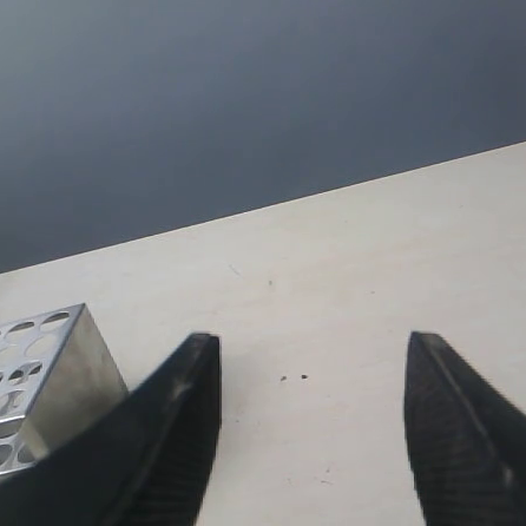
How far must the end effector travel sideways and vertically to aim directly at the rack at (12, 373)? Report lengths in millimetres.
186 to the left, 145 down
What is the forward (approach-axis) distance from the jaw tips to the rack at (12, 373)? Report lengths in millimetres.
208
